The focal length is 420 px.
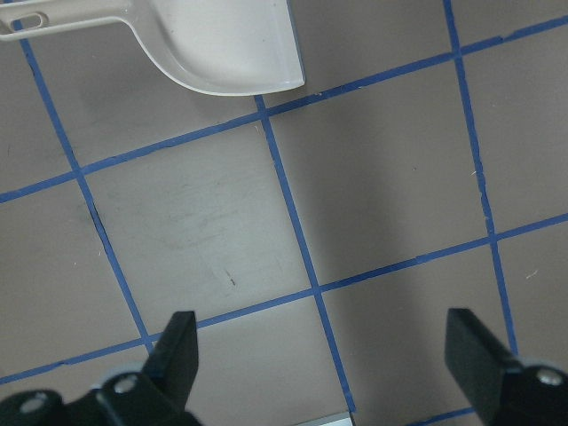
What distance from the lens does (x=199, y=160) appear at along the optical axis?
1.668ft

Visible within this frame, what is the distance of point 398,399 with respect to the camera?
588 millimetres

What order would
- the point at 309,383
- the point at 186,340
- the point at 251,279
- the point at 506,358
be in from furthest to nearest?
the point at 309,383 > the point at 251,279 > the point at 186,340 > the point at 506,358

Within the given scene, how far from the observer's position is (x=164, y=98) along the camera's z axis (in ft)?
1.613

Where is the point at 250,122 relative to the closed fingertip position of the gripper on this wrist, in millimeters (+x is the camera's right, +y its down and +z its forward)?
(-60, -146, 341)

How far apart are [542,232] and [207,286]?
0.443 metres

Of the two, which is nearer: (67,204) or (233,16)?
(233,16)

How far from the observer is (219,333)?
0.560m

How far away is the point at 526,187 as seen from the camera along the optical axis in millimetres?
524

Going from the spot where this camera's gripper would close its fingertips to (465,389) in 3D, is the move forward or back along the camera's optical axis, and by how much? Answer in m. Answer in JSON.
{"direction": "back", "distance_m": 0.032}

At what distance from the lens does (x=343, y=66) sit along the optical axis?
0.487 m

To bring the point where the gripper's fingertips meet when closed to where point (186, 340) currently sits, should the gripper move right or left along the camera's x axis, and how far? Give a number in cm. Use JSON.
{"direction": "left", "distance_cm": 4.4}

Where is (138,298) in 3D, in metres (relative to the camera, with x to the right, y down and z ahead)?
(-0.202, 0.114, 0.547)

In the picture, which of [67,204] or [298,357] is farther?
[298,357]

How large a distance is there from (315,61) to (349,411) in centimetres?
47.5

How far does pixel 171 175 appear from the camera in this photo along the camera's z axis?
1.678 feet

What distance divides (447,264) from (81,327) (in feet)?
1.622

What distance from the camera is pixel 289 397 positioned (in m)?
0.584

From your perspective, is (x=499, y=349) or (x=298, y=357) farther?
(x=298, y=357)

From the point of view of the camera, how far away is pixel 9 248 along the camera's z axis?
0.528 meters

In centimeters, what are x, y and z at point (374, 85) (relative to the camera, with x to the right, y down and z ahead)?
(10.0, -15.0, 49.3)

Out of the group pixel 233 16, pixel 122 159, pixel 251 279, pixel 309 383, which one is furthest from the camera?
pixel 309 383

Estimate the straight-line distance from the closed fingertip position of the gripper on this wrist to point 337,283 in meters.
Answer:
0.395

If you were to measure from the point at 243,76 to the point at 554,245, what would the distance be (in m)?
0.452

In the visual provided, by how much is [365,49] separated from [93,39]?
0.314m

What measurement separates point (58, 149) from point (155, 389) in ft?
1.612

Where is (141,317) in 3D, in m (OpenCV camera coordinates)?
(-0.199, 0.141, 0.553)
